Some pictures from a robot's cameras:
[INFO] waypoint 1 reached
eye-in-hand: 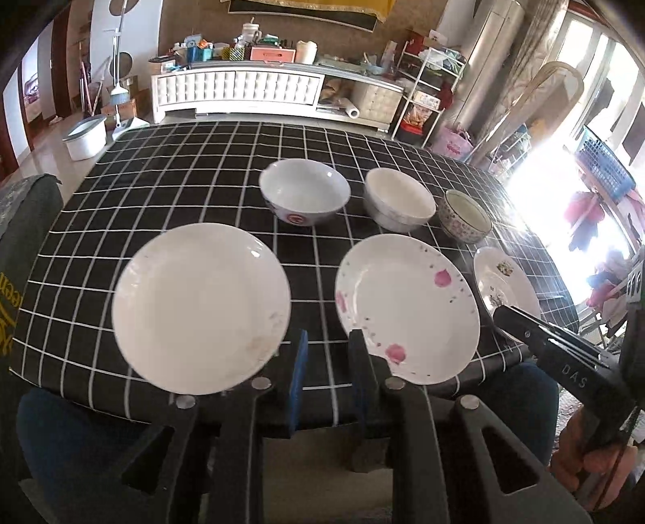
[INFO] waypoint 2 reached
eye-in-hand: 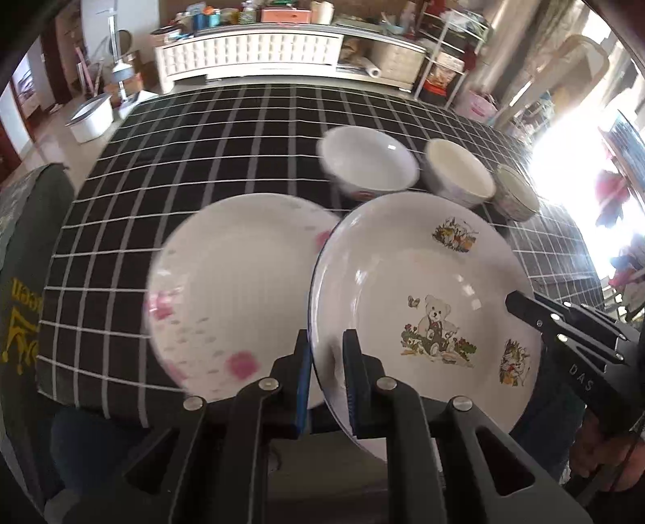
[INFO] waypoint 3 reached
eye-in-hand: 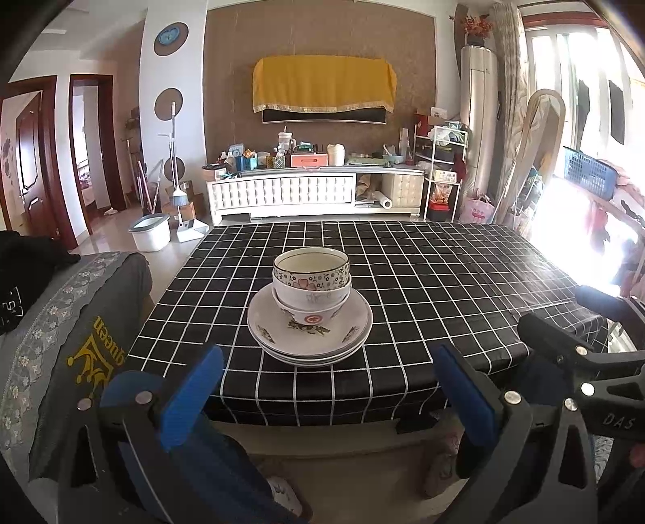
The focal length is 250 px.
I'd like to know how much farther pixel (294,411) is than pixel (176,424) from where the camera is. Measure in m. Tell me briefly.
It's 0.235 m farther away.
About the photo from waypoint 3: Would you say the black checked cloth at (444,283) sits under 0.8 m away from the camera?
Yes.
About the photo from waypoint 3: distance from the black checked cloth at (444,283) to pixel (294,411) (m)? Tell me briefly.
0.406 m or so.
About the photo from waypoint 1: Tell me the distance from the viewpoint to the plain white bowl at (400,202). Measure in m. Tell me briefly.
It's about 0.378 m away.
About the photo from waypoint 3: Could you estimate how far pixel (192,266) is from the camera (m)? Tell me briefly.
Roughly 0.558 m.
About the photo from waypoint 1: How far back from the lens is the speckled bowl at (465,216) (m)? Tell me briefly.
That's 0.373 m.
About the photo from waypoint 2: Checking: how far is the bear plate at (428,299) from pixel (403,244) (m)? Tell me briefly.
They're about 0.043 m apart.
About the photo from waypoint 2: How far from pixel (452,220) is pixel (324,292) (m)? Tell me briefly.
Roughly 0.114 m.
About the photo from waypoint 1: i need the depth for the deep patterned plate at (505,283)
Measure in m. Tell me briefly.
It's about 0.357 m away.
